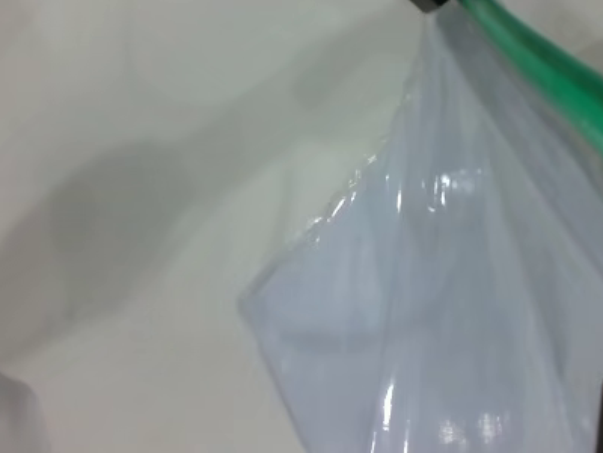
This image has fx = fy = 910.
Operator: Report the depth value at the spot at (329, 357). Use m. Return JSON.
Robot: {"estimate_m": 0.379}
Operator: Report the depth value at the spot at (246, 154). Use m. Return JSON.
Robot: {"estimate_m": 0.484}
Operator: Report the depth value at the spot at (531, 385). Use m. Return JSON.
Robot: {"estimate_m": 0.315}
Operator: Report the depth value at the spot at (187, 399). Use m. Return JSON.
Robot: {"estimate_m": 0.428}
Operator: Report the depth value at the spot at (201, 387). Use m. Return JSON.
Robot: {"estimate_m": 0.426}
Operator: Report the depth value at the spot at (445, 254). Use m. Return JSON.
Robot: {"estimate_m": 0.362}
